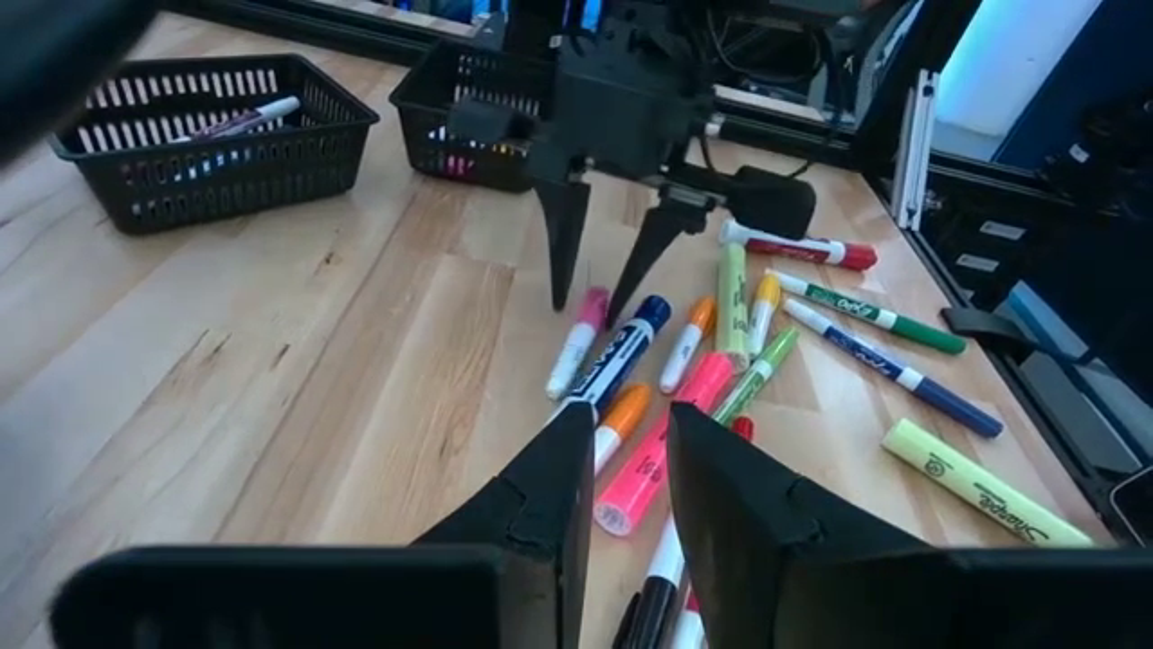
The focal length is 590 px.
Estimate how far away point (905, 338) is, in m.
0.382
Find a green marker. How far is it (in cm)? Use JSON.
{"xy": [878, 316], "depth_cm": 38.0}
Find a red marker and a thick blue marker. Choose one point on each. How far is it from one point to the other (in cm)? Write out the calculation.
Red marker: pixel (851, 255), depth ≈ 42.9 cm
Thick blue marker: pixel (898, 372), depth ≈ 33.9 cm
Offset in the image plane ≈ 8.1 cm
Depth offset = 42.9 - 33.9 = 9.0 cm
Total distance = sqrt(offset in the image plane^2 + depth offset^2) = sqrt(8.1^2 + 9.0^2) = 12.1 cm
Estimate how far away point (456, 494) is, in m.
0.231
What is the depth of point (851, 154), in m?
0.592
